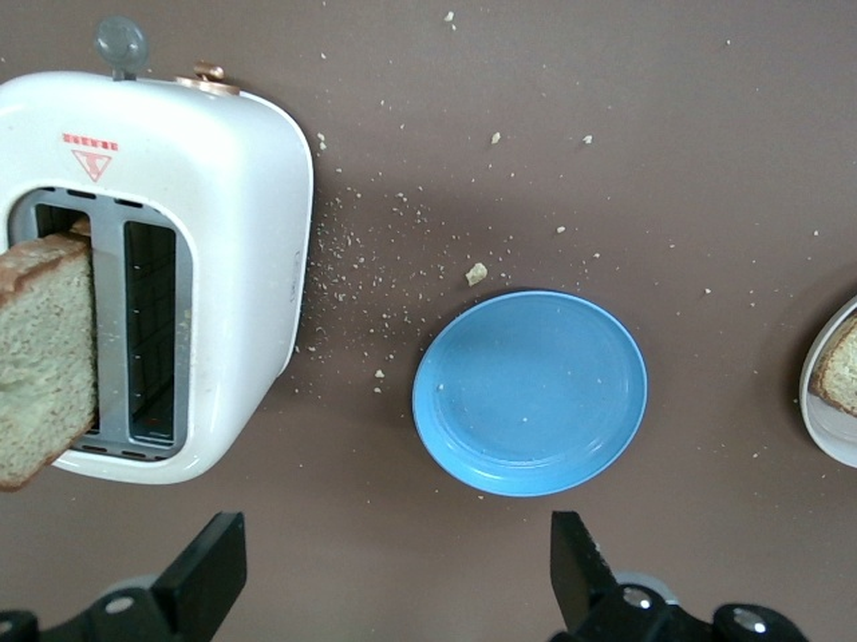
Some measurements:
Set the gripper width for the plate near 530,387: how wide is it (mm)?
Something like 197 millimetres.
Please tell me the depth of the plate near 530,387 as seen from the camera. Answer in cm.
The camera is 45.3 centimetres from the plate near 530,387.
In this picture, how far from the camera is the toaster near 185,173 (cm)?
It's 23.7 centimetres away.
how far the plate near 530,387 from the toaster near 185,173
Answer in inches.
roughly 12.6 inches
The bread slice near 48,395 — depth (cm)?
It's about 25.0 centimetres away.
